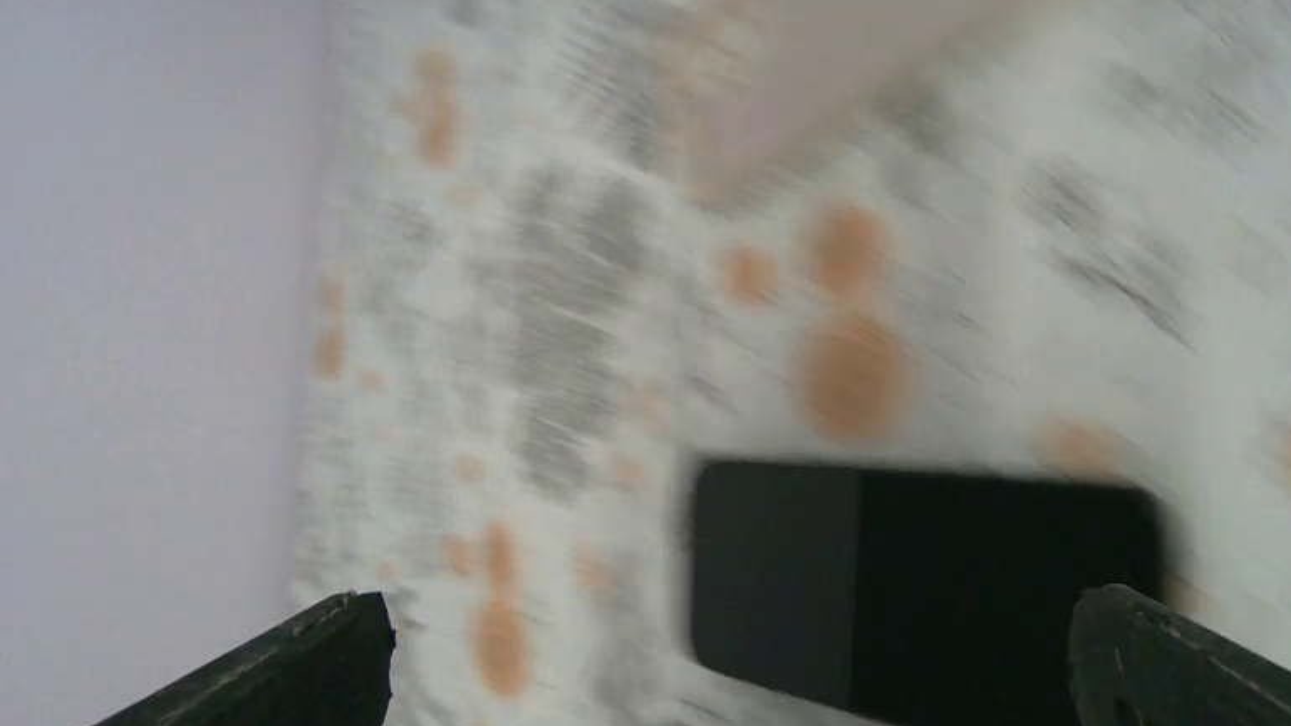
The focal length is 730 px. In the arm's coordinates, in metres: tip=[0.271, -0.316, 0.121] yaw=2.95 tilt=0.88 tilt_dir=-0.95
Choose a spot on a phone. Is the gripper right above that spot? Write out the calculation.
Phone: at (891, 580)
Going straight down, the gripper lands at: (1031, 544)
Error right in the picture ≈ -0.039 m
Error up in the picture ≈ -0.012 m
Picture right, in the arm's axes = (cos(yaw), sin(yaw)) = (cos(2.95), sin(2.95)) = (-0.982, 0.190)
Picture up, in the arm's axes = (-sin(yaw), cos(yaw)) = (-0.190, -0.982)
Move = error right × picture right + error up × picture up = -0.039 × (-0.982, 0.190) + (-0.012) × (-0.190, -0.982) = (0.041, 0.004) m
Target = tip + move = (0.271, -0.316) + (0.041, 0.004) = (0.312, -0.312) m
Distance to move = √(0.041² + 0.004²) = 0.041 m
Lined up (within 0.02 m)? 0.041 ≥ 0.02, so no
